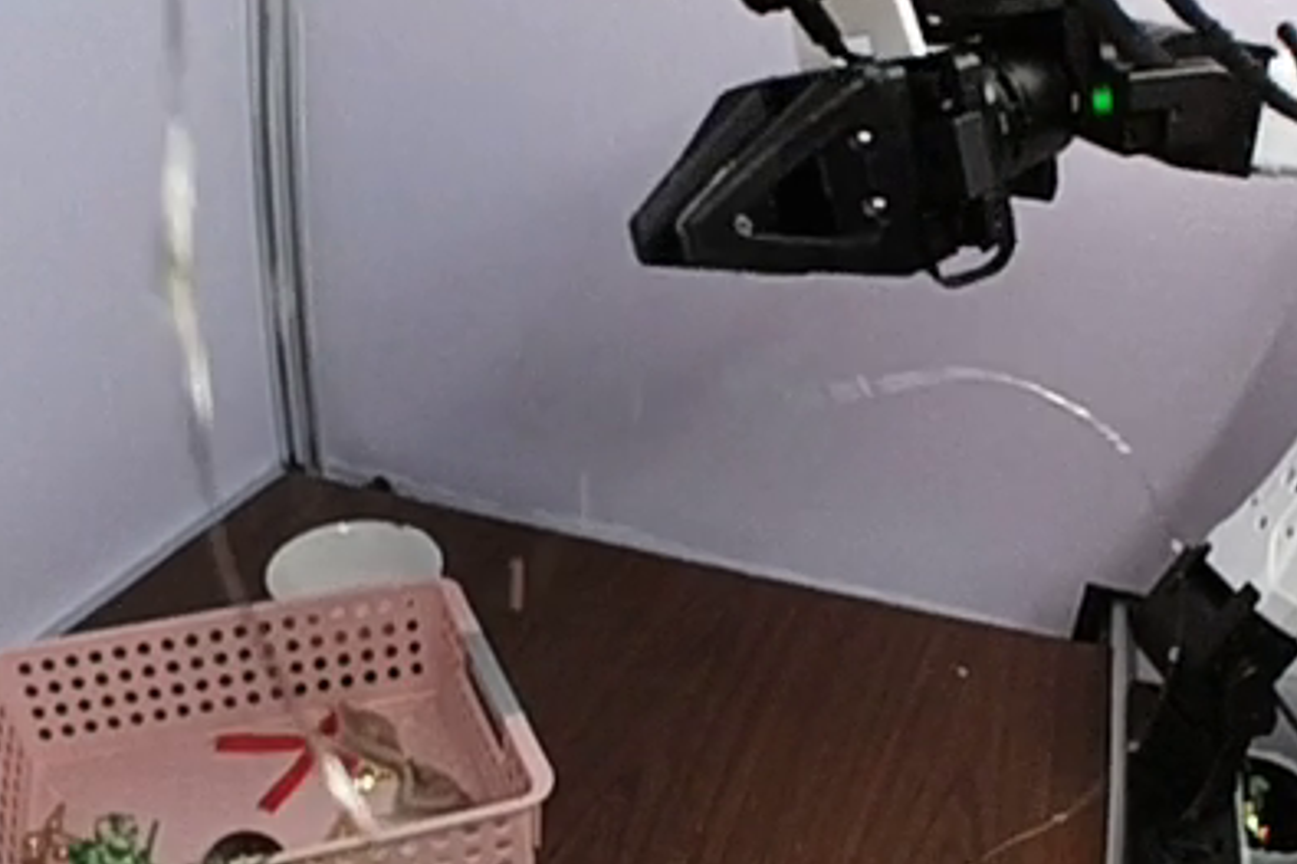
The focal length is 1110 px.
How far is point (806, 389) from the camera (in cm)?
83.2
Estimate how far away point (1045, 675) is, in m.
0.73
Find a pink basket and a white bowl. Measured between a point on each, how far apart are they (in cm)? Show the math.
Pink basket: at (93, 727), depth ≈ 58.5 cm
White bowl: at (339, 556), depth ≈ 72.2 cm
Difference across the image ≈ 15.4 cm
Depth difference = 72.2 − 58.5 = 13.7 cm
Straight-line distance = √(difference across the image² + depth difference²) = √(15.4² + 13.7²) = 20.6 cm
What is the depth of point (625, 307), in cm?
85.0
